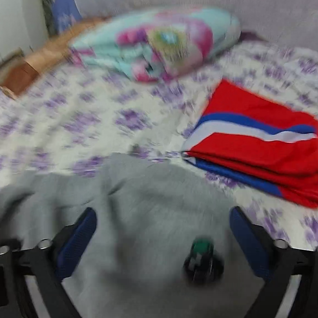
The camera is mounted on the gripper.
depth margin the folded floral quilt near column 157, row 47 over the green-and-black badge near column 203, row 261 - 5 in.
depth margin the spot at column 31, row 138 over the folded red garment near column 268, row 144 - 4 in.
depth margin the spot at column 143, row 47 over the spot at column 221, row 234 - 5 in.
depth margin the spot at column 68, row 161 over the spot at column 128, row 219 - 3 in.
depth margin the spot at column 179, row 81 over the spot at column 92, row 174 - 4 in.
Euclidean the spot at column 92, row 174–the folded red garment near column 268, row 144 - 9 in.
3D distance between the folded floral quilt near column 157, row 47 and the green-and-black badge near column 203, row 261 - 13 in.
